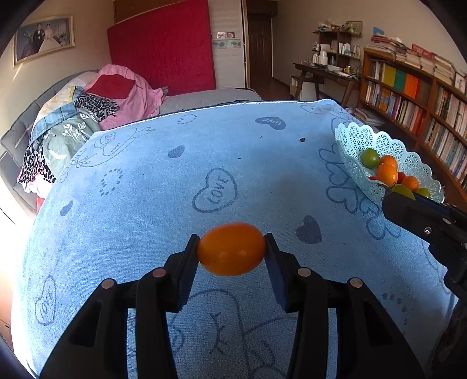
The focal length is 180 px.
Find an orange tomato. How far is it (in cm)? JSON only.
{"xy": [231, 249], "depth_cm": 10.0}
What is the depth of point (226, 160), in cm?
28.1
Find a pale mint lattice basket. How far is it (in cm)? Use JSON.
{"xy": [354, 138], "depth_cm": 25.9}
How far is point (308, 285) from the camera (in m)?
0.07
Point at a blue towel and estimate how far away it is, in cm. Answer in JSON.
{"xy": [128, 201], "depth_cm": 22.5}
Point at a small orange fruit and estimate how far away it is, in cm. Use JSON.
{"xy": [383, 170], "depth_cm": 20.3}
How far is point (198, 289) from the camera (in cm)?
14.8
